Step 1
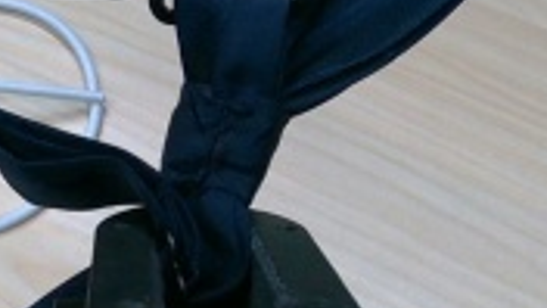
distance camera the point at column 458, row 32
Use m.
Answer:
Roughly 0.359 m from the viewpoint.
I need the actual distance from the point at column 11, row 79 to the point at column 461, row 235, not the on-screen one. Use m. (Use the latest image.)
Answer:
I'd say 0.216 m.
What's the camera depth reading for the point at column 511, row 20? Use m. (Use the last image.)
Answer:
Estimated at 0.367 m.
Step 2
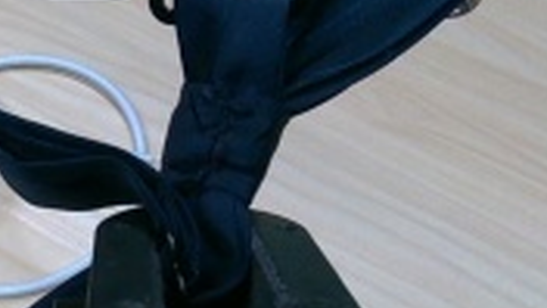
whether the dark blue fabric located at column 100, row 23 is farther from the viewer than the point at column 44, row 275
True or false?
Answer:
true
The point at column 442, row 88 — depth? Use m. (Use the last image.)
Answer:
Around 0.373 m.
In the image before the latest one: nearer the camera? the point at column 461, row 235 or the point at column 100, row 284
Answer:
The nearer one is the point at column 100, row 284.
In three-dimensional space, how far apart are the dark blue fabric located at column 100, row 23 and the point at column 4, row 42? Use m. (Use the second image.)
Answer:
My estimate is 0.055 m.
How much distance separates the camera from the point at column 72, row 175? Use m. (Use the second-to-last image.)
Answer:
The depth is 0.098 m.
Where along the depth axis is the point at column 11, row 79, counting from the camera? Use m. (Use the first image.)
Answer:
The depth is 0.315 m.
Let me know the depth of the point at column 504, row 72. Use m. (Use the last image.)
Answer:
Close to 0.382 m.
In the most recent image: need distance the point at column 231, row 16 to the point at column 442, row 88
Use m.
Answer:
Around 0.293 m.
